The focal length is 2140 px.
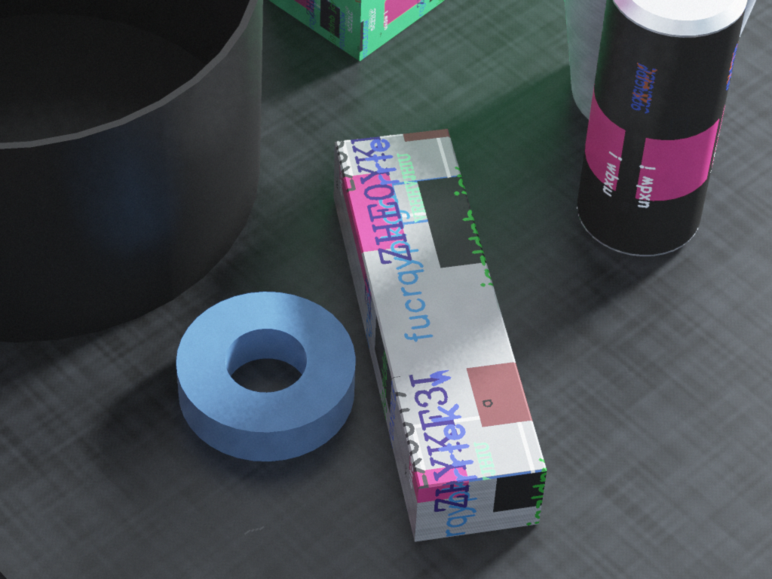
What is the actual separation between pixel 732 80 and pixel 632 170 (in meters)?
0.136

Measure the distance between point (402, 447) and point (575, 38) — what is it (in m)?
0.217

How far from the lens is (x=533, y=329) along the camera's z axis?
0.878 m

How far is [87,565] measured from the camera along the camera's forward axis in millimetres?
798

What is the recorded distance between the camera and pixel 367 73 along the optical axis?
972 mm

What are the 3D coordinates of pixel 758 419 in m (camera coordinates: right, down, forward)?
(0.148, 0.052, 0.851)

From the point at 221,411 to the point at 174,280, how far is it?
76mm

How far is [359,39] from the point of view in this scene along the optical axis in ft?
3.169

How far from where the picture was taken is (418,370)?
81.6 centimetres

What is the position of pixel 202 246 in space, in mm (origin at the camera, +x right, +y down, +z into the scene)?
(-75, -17, 875)

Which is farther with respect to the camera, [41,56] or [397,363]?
[41,56]

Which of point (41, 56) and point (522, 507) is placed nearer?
point (522, 507)

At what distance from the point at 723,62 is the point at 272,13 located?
254 mm

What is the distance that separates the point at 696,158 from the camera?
861 mm

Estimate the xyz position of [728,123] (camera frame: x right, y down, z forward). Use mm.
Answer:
(153, -74, 958)

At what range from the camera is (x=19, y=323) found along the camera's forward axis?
2.807ft

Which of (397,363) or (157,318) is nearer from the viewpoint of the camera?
(397,363)

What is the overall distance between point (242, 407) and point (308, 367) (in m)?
0.032

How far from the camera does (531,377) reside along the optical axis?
86.2cm

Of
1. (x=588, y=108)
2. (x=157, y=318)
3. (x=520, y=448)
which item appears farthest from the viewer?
(x=588, y=108)

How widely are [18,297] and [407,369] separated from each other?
0.158 metres

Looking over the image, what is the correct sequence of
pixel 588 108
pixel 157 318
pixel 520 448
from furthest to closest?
pixel 588 108 → pixel 157 318 → pixel 520 448

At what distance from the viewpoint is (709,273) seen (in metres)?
0.901
